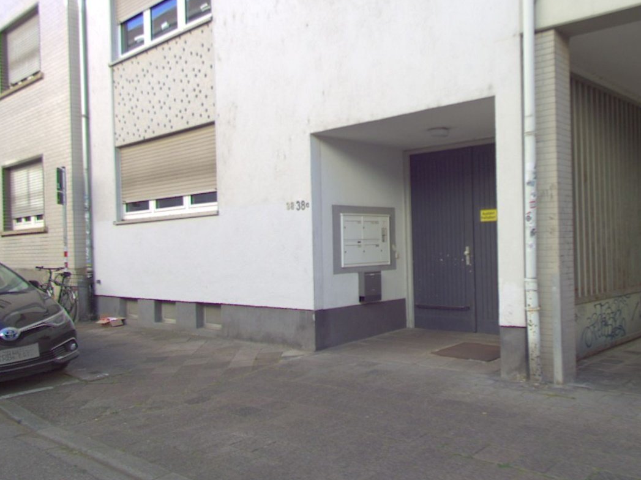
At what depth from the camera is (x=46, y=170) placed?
42.6ft

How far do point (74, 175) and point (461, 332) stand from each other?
320 inches

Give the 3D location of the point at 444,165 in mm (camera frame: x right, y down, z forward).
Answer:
(1784, -1038, 8615)

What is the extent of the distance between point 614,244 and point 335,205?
11.4 feet

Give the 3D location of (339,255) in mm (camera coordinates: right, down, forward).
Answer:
(268, 196, 8023)

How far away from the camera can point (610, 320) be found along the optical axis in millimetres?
6703

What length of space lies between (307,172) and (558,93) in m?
3.29

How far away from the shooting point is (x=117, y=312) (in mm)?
11588

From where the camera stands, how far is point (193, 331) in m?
9.71

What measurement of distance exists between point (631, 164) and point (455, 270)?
8.73 feet

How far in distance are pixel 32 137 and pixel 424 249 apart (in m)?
9.19

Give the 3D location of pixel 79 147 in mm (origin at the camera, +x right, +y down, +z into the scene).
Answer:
(-4652, -1760, 12323)

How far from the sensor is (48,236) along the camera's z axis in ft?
42.7

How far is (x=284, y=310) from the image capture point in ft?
26.6

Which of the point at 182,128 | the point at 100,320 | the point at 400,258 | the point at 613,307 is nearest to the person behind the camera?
the point at 613,307

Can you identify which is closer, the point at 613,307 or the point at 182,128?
the point at 613,307

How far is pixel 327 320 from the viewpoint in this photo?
25.8ft

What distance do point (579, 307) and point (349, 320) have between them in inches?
131

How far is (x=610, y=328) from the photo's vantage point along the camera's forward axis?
670 cm

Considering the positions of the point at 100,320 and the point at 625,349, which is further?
the point at 100,320

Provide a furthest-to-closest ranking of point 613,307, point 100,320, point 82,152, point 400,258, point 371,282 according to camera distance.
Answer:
point 82,152 > point 100,320 > point 400,258 > point 371,282 > point 613,307

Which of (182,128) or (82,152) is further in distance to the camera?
(82,152)

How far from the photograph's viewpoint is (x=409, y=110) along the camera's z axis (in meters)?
6.53
